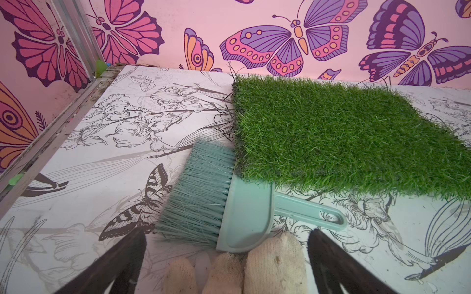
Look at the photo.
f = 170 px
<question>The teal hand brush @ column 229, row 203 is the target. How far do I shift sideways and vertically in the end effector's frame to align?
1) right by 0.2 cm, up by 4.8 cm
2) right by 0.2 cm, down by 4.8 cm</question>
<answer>2</answer>
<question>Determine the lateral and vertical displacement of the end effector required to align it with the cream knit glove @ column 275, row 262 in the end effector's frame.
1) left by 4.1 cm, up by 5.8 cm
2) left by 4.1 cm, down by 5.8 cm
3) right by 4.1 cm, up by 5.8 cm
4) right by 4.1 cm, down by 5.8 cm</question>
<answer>4</answer>
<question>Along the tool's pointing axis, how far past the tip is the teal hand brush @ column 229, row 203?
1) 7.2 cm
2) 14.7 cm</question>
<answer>1</answer>
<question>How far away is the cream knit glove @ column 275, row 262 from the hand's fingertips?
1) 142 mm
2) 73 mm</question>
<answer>2</answer>
